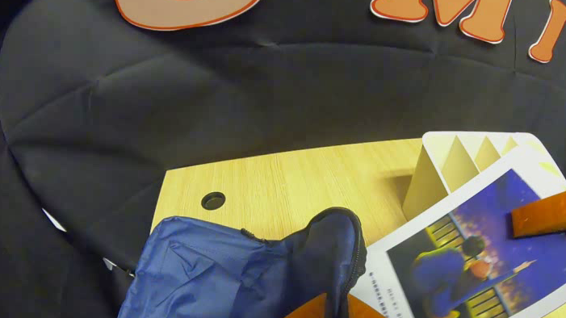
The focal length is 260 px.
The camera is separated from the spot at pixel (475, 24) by 38 centimeters.
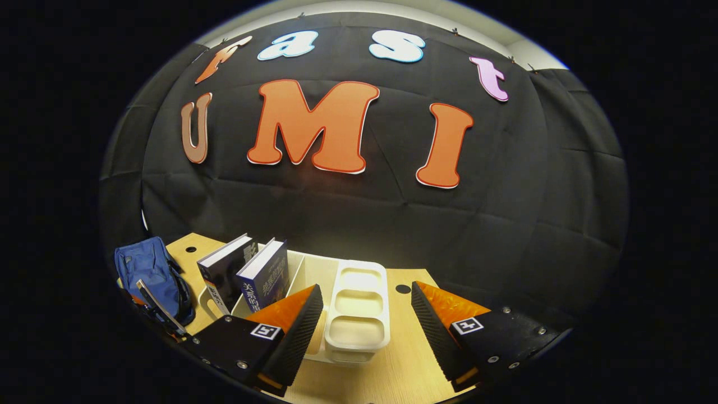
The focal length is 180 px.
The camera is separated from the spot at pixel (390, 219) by 57 centimeters.
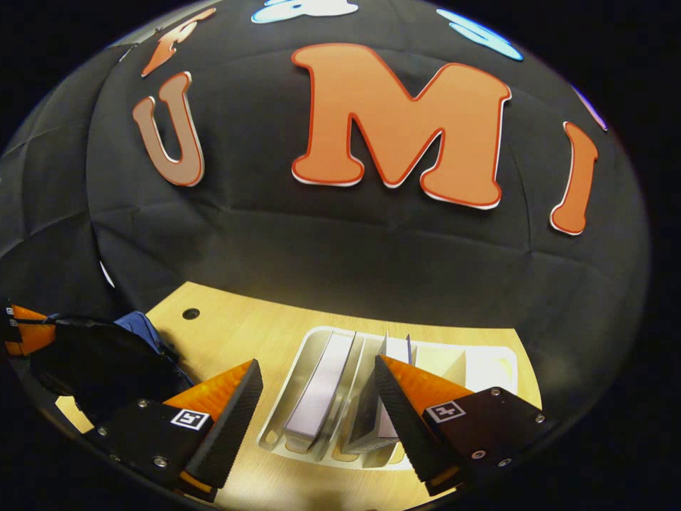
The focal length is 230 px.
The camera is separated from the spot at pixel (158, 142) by 34 centimeters.
